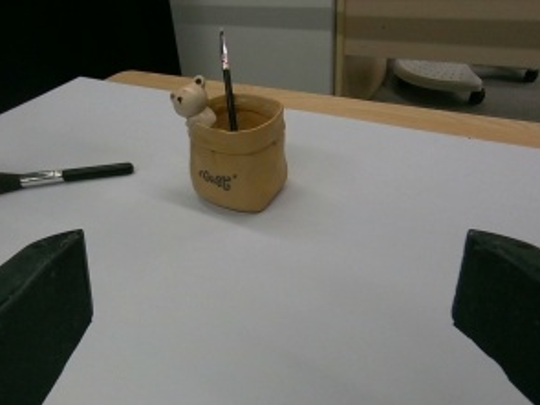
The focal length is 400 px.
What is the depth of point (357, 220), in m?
0.31
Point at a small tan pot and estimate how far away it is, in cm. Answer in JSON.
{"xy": [237, 158], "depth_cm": 30.1}
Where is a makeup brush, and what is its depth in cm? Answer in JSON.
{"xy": [11, 182], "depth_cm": 40.8}
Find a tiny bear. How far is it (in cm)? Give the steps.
Location: (189, 96)
Edges: (174, 109), (207, 99)
Span in the image = √((207 − 174)² + (109 − 99)²) = 34 px
Actual span ≈ 2.6 cm
Depth = focal length × actual span / span in the image = 400 × 2.6 / 34 = 30.6 cm
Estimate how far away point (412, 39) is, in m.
1.33
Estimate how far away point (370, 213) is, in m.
0.32
